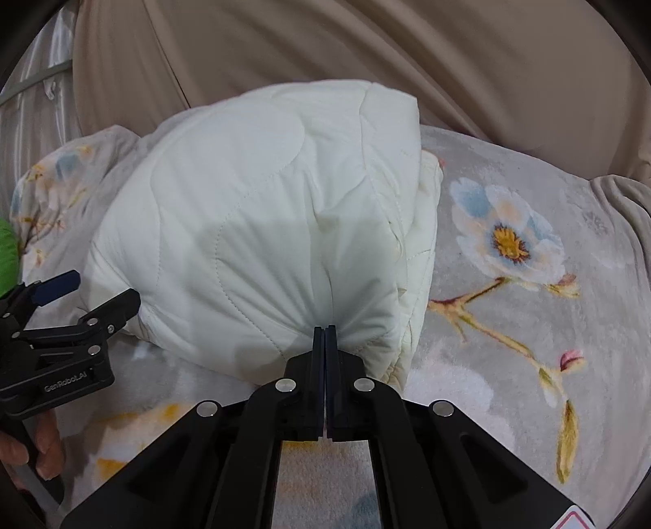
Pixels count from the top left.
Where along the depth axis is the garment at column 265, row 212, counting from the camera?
around 12 centimeters
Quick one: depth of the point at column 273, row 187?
around 12 centimeters
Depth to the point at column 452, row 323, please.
around 17 centimeters
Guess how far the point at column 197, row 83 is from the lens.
around 37 centimeters
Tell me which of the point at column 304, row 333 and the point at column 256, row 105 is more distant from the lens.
the point at column 256, row 105
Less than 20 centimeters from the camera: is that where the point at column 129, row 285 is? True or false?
true
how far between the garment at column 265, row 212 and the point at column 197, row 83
around 52 centimeters
